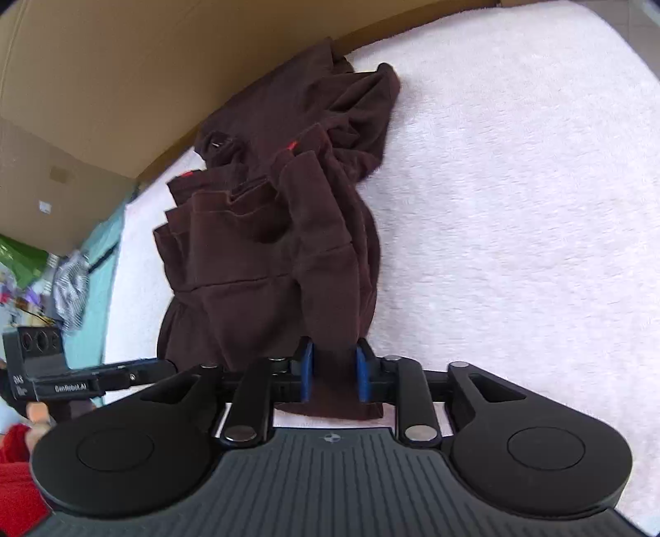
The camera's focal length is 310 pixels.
| sensor-to-pixel (272, 437) distance | 2.3 inches |
| farther-by pixel (514, 143) vs pixel (161, 458) | 4.6 inches |
| measured depth of pixel (583, 195) | 5.1 inches |
| estimated depth of pixel (383, 207) | 8.0 inches |
